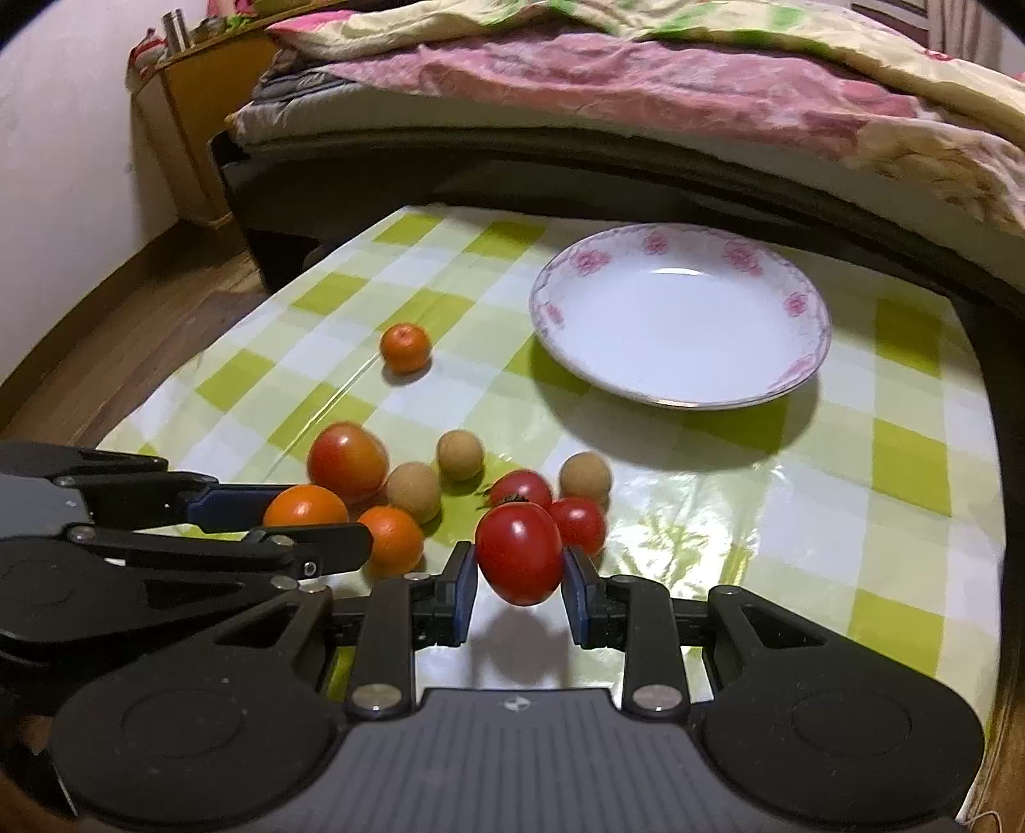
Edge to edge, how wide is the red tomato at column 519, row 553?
Around 2.4 centimetres across.

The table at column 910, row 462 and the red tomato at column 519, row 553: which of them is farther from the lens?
The table is deeper.

